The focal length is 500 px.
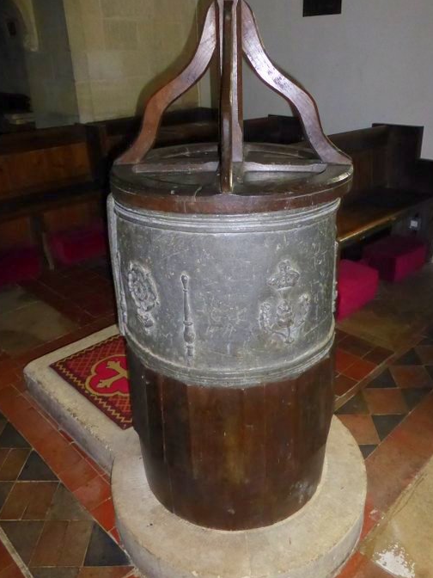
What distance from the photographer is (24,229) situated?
14.3 feet

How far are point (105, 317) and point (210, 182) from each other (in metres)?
2.34

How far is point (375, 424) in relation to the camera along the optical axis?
8.23 feet

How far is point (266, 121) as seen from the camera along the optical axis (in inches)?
191

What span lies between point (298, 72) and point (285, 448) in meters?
4.02

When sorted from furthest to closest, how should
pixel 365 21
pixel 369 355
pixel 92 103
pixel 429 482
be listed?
pixel 92 103 → pixel 365 21 → pixel 369 355 → pixel 429 482

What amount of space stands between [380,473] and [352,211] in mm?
2183

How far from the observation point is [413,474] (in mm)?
2194

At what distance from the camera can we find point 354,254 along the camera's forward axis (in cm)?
444

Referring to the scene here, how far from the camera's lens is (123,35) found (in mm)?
5068

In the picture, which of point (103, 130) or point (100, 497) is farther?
point (103, 130)

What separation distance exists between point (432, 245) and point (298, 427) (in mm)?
3224

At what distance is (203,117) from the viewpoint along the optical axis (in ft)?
19.1

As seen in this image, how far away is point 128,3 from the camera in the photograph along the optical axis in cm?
502

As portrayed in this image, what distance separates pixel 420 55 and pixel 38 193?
3.35 m

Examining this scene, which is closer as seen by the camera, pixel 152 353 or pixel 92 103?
pixel 152 353

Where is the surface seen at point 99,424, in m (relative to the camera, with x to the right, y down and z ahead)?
(-0.54, 0.62, 2.34)

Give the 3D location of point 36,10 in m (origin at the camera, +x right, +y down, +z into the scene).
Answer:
(-1.78, -2.76, 4.93)

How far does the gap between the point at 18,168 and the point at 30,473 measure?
9.25 ft

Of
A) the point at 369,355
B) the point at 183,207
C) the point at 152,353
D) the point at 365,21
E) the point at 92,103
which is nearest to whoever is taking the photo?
the point at 183,207

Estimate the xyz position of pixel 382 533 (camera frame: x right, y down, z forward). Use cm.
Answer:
(64, 94, 194)

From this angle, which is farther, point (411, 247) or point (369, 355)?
point (411, 247)

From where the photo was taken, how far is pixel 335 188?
1346 millimetres
